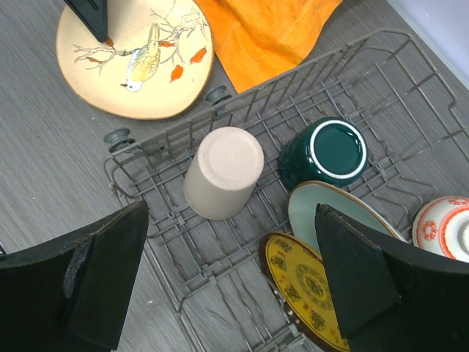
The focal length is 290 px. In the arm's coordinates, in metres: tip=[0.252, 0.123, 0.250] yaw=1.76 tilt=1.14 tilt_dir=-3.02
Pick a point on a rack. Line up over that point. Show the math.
Rack: pixel (146, 147)
Where the gripper would land: (205, 236)
Gap right in the picture ≈ -0.072 m
Gap up in the picture ≈ 0.093 m
Picture right, in the arm's axes = (cos(yaw), sin(yaw)) = (cos(1.76), sin(1.76)) = (-0.188, 0.982)
Picture up, in the arm's axes = (-sin(yaw), cos(yaw)) = (-0.982, -0.188)
Move = gap right × picture right + gap up × picture up = -0.072 × (-0.188, 0.982) + 0.093 × (-0.982, -0.188) = (-0.078, -0.088) m
New position = tip + move = (0.252, 0.123) + (-0.078, -0.088) = (0.174, 0.035) m
Length of the move = √((-0.078)² + (-0.088)²) = 0.118 m
Lined up to begin with (within 0.02 m)? 0.118 ≥ 0.02, so no
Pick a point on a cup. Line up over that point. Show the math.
Cup: pixel (223, 173)
Where the gripper would land: (205, 236)
Gap right in the picture ≈ 0.007 m
Gap up in the picture ≈ 0.047 m
Picture right, in the arm's axes = (cos(yaw), sin(yaw)) = (cos(1.76), sin(1.76)) = (-0.188, 0.982)
Picture up, in the arm's axes = (-sin(yaw), cos(yaw)) = (-0.982, -0.188)
Move = gap right × picture right + gap up × picture up = 0.007 × (-0.188, 0.982) + 0.047 × (-0.982, -0.188) = (-0.047, -0.002) m
New position = tip + move = (0.252, 0.123) + (-0.047, -0.002) = (0.205, 0.121) m
Length of the move = √((-0.047)² + (-0.002)²) = 0.047 m
Lined up to begin with (within 0.02 m)? 0.047 ≥ 0.02, so no
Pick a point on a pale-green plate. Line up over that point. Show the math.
Pale-green plate: pixel (304, 207)
Where the gripper would land: (205, 236)
Gap right in the picture ≈ 0.106 m
Gap up in the picture ≈ 0.030 m
Picture right, in the arm's axes = (cos(yaw), sin(yaw)) = (cos(1.76), sin(1.76)) = (-0.188, 0.982)
Picture up, in the arm's axes = (-sin(yaw), cos(yaw)) = (-0.982, -0.188)
Move = gap right × picture right + gap up × picture up = 0.106 × (-0.188, 0.982) + 0.030 × (-0.982, -0.188) = (-0.049, 0.098) m
New position = tip + move = (0.252, 0.123) + (-0.049, 0.098) = (0.203, 0.221) m
Length of the move = √((-0.049)² + 0.098²) = 0.110 m
Lined up to begin with (within 0.02 m)? 0.110 ≥ 0.02, so no
